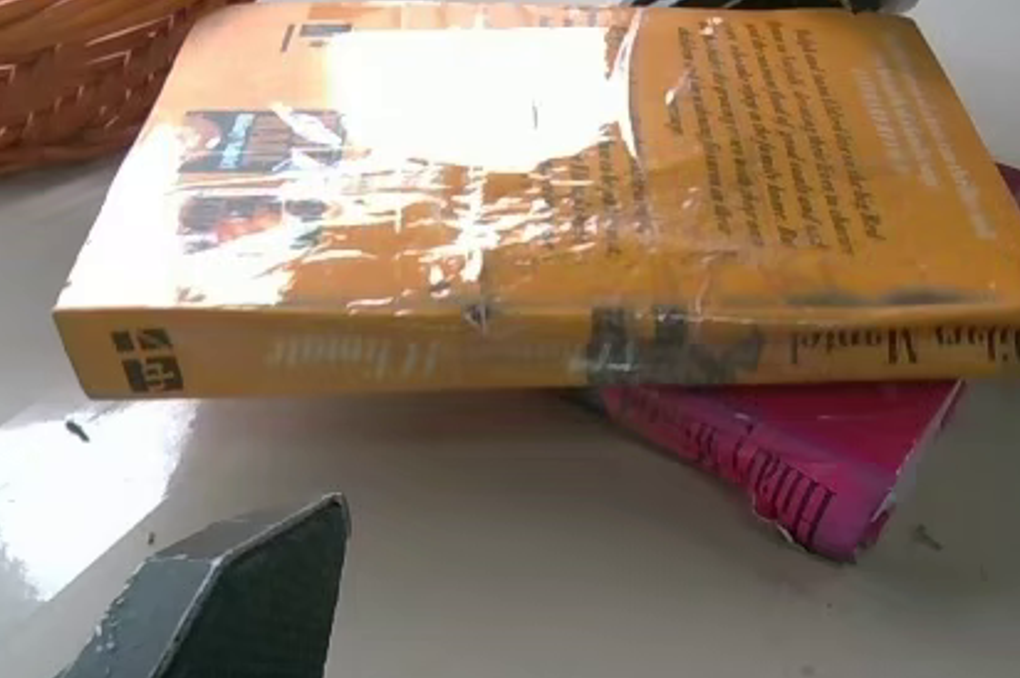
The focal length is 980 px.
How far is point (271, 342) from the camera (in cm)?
19.9
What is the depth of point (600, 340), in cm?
20.4
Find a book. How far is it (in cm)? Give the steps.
Location: (370, 196)
Edges: (105, 203), (998, 183)
Size in the image = sqrt((998 - 105)**2 + (203 - 183)**2) = 893 px
Actual size ~ 21.0 cm
Distance from the camera = focal length * actual size / size in the image = 980 * 21.0 / 893 = 23.0 cm
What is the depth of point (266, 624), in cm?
7.9
